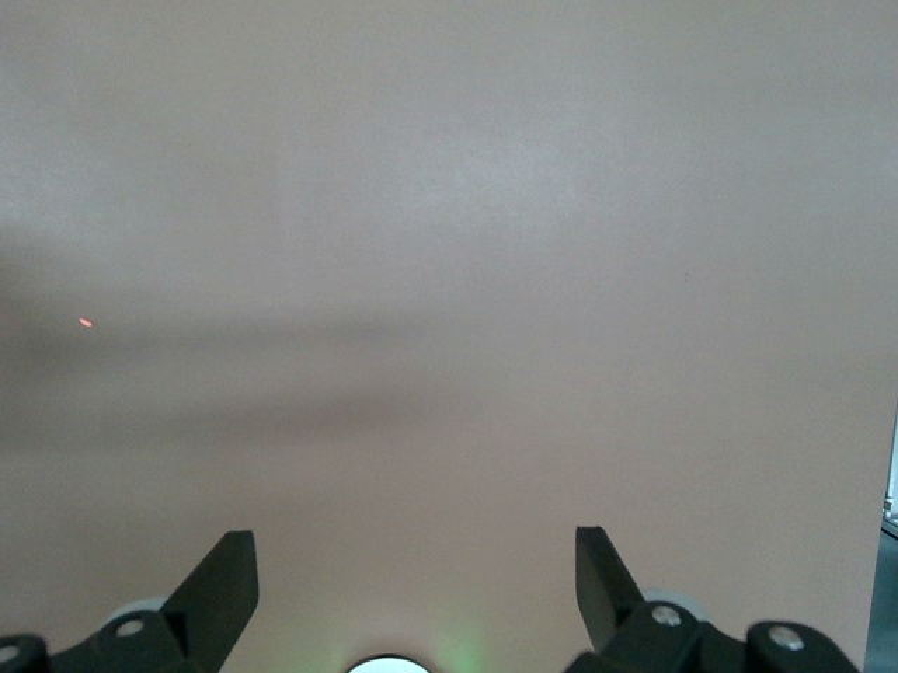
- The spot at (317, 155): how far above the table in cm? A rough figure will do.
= 0
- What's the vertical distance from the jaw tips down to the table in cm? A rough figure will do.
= 48
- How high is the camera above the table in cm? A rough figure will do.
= 63
